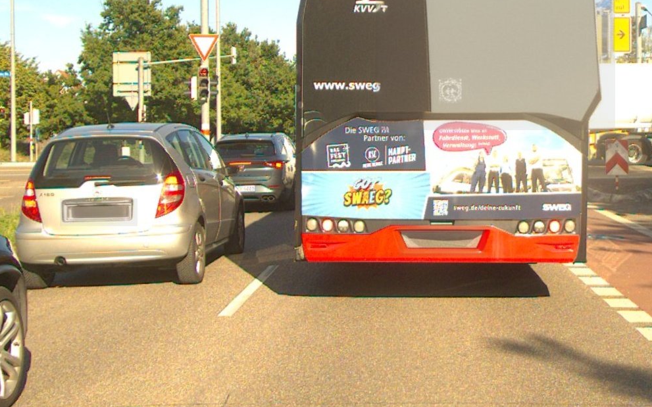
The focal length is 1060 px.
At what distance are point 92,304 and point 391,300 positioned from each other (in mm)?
2725

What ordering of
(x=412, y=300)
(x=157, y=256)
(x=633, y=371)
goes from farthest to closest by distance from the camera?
(x=157, y=256), (x=412, y=300), (x=633, y=371)

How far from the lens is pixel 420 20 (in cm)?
894

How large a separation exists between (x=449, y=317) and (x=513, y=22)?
95.8 inches

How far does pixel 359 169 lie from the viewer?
29.8 ft

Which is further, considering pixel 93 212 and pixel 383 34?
pixel 93 212

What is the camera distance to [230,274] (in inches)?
457

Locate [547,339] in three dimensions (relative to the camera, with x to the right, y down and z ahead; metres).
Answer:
(1.62, 0.96, 7.75)

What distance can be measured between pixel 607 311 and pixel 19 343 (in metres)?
4.83

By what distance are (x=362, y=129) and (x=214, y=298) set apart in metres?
2.15

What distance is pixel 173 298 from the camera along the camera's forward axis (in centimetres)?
1011

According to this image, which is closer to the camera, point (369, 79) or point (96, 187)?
point (369, 79)

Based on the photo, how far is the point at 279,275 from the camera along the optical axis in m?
11.3

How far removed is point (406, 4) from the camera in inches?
352

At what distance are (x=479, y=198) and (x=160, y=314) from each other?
283 centimetres

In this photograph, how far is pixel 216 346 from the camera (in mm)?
7684

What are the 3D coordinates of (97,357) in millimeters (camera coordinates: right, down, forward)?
(-1542, 995, 7572)

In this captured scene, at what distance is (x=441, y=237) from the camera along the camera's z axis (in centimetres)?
919

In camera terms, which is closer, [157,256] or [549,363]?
[549,363]

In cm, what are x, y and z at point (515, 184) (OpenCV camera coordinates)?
(161, -15, 895)

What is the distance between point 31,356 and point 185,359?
115 cm

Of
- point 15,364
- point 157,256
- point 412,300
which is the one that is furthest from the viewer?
point 157,256

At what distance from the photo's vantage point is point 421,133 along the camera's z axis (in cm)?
913
